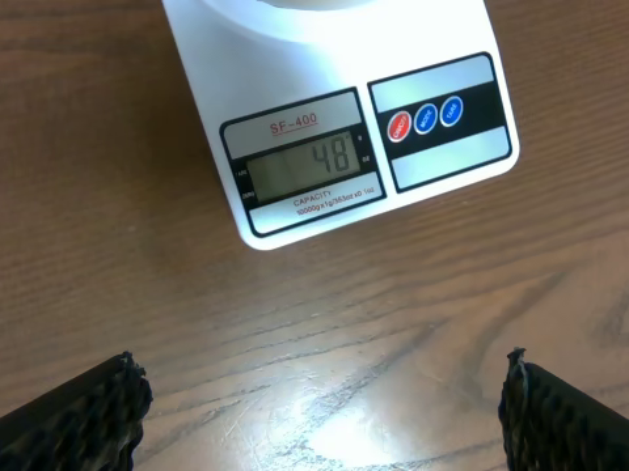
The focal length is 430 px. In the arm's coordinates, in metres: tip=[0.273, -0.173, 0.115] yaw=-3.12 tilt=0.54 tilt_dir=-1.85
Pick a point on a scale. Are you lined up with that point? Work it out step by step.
Scale: pixel (338, 131)
Where the gripper would land: (283, 316)
Offset right in the picture ≈ 0.023 m
Offset up in the picture ≈ 0.090 m
Picture right, in the arm's axes = (cos(yaw), sin(yaw)) = (cos(-3.12), sin(-3.12)) = (-1.000, -0.022)
Picture up, in the arm's axes = (-sin(yaw), cos(yaw)) = (0.022, -1.000)
Move = offset right × picture right + offset up × picture up = 0.023 × (-1.000, -0.022) + 0.090 × (0.022, -1.000) = (-0.021, -0.091) m
New position = tip + move = (0.273, -0.173) + (-0.021, -0.091) = (0.252, -0.264) m
Distance to move = √((-0.021)² + (-0.091)²) = 0.093 m
Lined up (within 0.02 m)? 0.093 ≥ 0.02, so no
